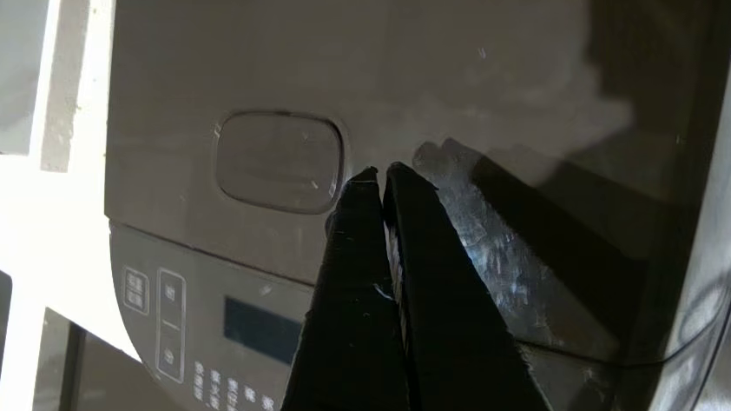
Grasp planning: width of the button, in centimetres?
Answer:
3.4 cm
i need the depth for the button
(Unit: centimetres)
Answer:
19.0 cm
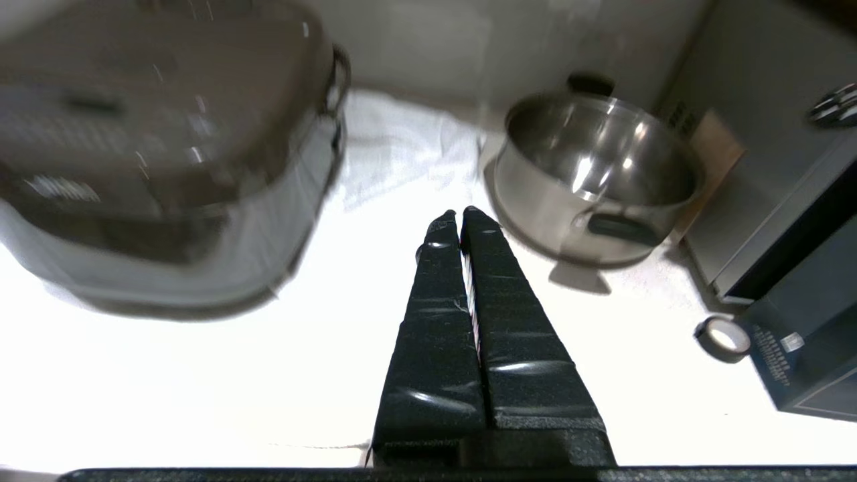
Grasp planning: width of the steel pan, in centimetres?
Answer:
20.1 cm
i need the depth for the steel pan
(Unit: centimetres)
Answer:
60.8 cm
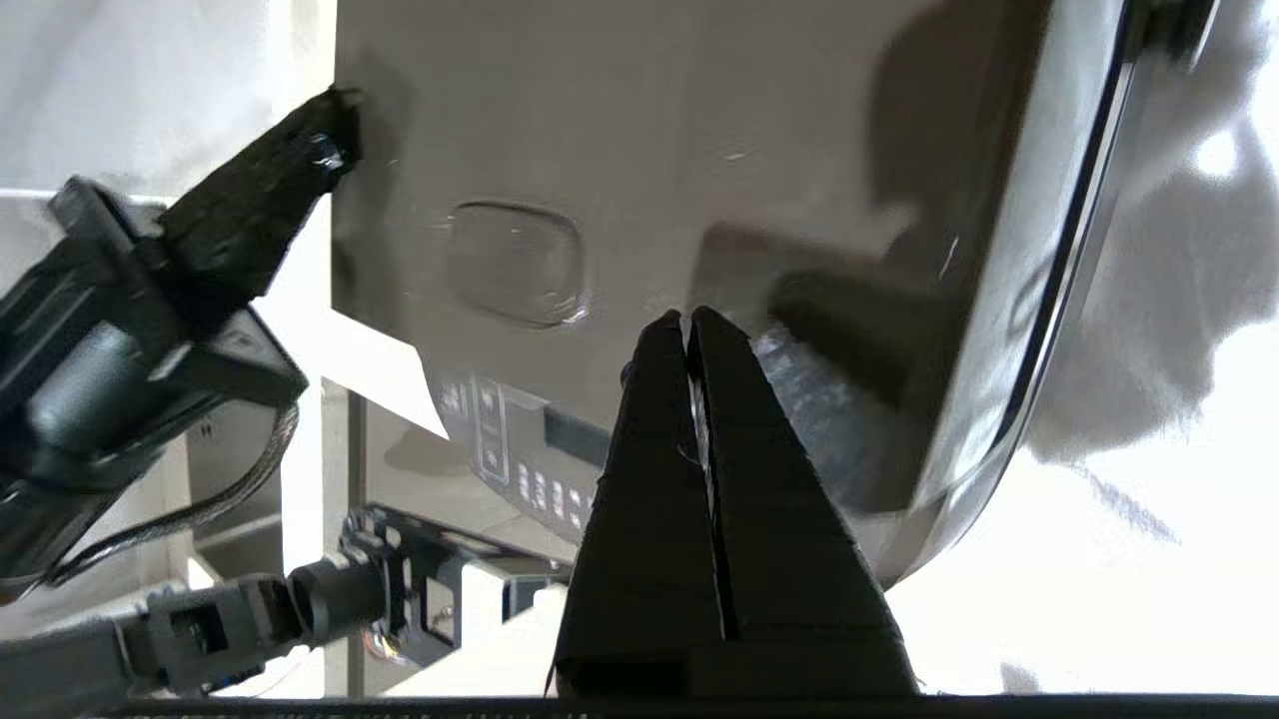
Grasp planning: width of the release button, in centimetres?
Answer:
4.3 cm
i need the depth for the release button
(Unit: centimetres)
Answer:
23.2 cm
